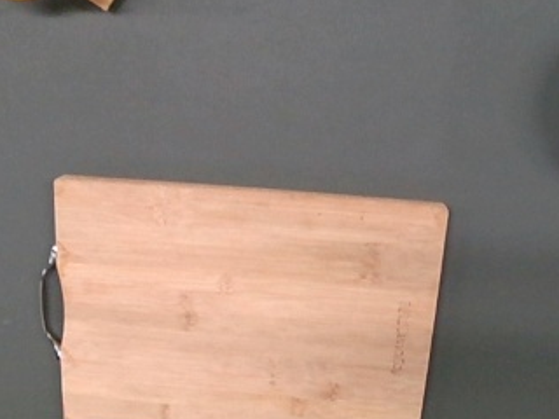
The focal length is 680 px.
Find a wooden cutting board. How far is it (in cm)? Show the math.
Position in the image: (259, 318)
Edge pixels: (62, 302), (432, 332)
Span in pixels = √((432 - 62)² + (332 - 302)²) = 371 px
True span ≈ 32.5 cm
Depth = focal length × true span / span in pixels = 680 × 32.5 / 371 = 59.6 cm
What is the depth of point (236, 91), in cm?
54.9
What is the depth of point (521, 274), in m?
0.572
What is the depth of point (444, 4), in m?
0.518
